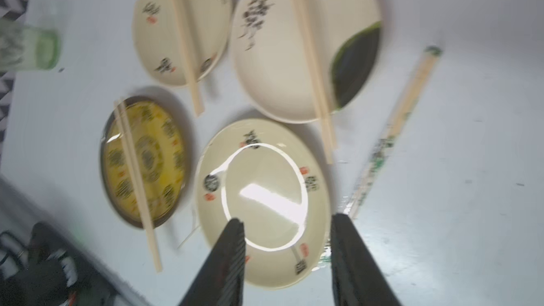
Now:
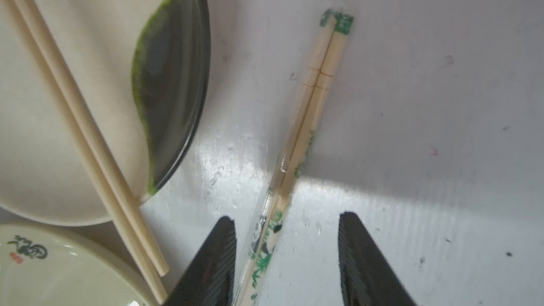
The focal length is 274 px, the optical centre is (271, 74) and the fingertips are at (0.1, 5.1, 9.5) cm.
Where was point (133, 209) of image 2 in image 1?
[328, 116]
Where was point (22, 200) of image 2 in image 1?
[270, 108]
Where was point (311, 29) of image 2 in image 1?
[421, 53]
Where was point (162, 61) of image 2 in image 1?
[349, 58]
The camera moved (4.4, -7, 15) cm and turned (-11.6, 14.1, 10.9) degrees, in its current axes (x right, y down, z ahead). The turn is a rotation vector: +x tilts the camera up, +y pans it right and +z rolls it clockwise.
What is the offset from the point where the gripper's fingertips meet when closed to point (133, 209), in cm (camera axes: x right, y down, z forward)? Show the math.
Same point in image 1: (328, 116)
Lens distortion: small
Corrected for the turn = (328, 116) rotated by (11.6, -14.1, -10.9) degrees = (261, 55)
Parallax in y = 55 − 209 = -154 px
Pixels from centre = 55 − 74 = -19 px
Depth = (focal length × move down − pixels from centre × move ahead) ÷ parallax = (274 × (-7) − (-19) × 15) ÷ (-154) = (-1918 − (-285)) ÷ (-154) = -1633 ÷ (-154) = 10.6 cm
Right of the camera ≈ -5.4 cm
Down from the camera ≈ 4.9 cm
From the fingertips = (right, down, depth) − fingertips = (-5.4, 4.9, 10.6) − (0.1, 5.1, 9.5) = (-5.5, -0.2, 1.1) cm
Between the fingers? no
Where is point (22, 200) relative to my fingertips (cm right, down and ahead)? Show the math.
Same point in image 1: (270, 108)
Lens distortion: small
Corrected for the turn = (270, 108) rotated by (11.6, -14.1, -10.9) degrees = (203, 59)
Parallax in x = 203 − 22 = 181 px
Pixels from centre = 203 − 271 = -68 px
Depth = (focal length × move right − pixels from centre × move ahead) ÷ parallax = (274 × 4.4 − (-68) × 15) ÷ 181 = (1205.6 − (-1020)) ÷ 181 = 2225.6 ÷ 181 = 12.3 cm
Right of the camera ≈ -11.3 cm
Down from the camera ≈ 5.3 cm
From the fingertips = (right, down, depth) − fingertips = (-11.3, 5.3, 12.3) − (0.1, 5.1, 9.5) = (-11.4, 0.2, 2.8) cm
Between the fingers? no
